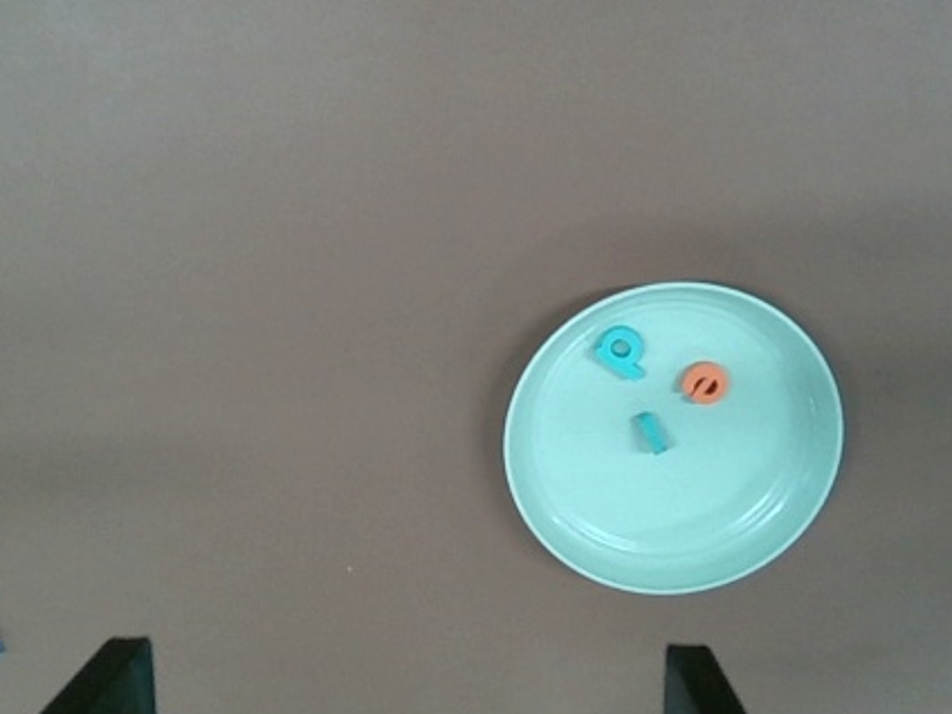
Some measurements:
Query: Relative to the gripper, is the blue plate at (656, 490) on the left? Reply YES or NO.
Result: NO
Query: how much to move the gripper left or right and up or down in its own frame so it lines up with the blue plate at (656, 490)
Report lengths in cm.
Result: right: 12.7 cm; down: 7.3 cm
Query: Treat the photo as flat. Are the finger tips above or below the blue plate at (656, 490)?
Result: below
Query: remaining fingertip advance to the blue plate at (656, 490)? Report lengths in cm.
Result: 37.0 cm
